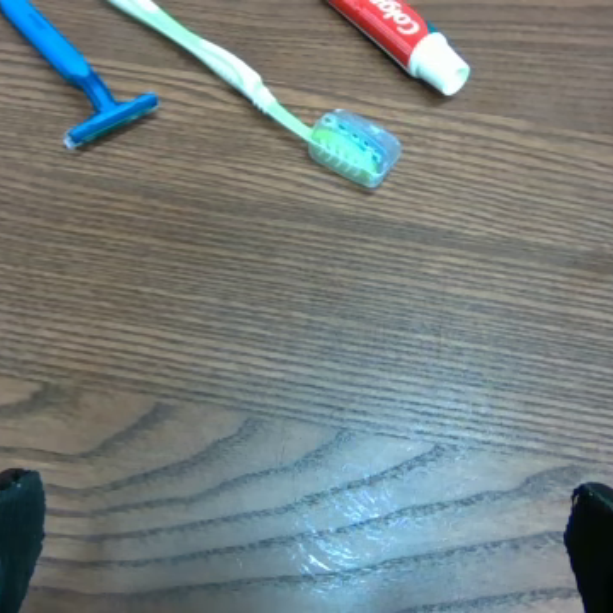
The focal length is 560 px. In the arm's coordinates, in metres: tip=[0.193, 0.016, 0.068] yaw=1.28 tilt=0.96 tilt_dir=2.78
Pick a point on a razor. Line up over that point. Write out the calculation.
Razor: at (82, 77)
Going straight down, the gripper lands at: (273, 549)
Offset right in the image: about -0.087 m
Offset up in the image: about 0.179 m
Image right, in the arm's axes = (cos(yaw), sin(yaw)) = (cos(1.28), sin(1.28)) = (0.287, 0.958)
Image up, in the arm's axes = (-sin(yaw), cos(yaw)) = (-0.958, 0.287)
Move = offset right * image right + offset up * image up = -0.087 * (0.287, 0.958) + 0.179 * (-0.958, 0.287) = (-0.196, -0.032) m
Goal = tip + move = (0.193, 0.016) + (-0.196, -0.032) = (-0.003, -0.016) m
Distance to move = sqrt((-0.196)^2 + (-0.032)^2) = 0.199 m
Lined up already (within 0.02 m)? 0.199 >= 0.02, so no
